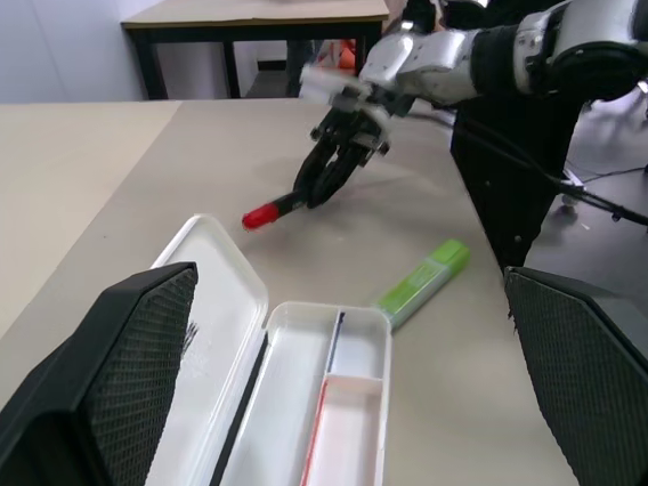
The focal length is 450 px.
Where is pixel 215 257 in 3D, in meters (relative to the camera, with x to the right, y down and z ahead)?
(-0.071, 0.009, 0.295)

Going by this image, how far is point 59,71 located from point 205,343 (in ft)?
2.801

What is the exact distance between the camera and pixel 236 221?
1.434 feet

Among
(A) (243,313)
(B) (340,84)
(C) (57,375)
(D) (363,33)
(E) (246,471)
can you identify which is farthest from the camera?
(D) (363,33)

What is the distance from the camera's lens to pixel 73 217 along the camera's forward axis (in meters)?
0.454

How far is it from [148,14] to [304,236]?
94.4 centimetres

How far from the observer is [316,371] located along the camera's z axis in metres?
0.293

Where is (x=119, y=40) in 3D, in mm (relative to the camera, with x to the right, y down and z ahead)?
(-470, -466, 1030)

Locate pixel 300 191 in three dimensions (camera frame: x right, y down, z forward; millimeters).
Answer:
(-22, -49, 427)

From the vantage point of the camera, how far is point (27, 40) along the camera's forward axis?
81.0 centimetres

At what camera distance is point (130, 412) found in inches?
2.67

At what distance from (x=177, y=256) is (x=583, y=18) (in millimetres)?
312

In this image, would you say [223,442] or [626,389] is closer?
[626,389]

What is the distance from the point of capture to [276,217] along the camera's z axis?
1.351ft

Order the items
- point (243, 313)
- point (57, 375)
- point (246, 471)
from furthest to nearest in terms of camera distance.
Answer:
point (243, 313) > point (246, 471) > point (57, 375)

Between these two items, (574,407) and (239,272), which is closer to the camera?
(574,407)

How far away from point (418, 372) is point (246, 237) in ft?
0.666

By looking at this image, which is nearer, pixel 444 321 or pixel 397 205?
pixel 444 321

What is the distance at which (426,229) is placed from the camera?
0.420 metres

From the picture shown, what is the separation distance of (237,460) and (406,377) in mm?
114

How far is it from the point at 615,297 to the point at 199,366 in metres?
0.224

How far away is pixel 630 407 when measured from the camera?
0.063 m

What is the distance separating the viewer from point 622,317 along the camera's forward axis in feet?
0.231
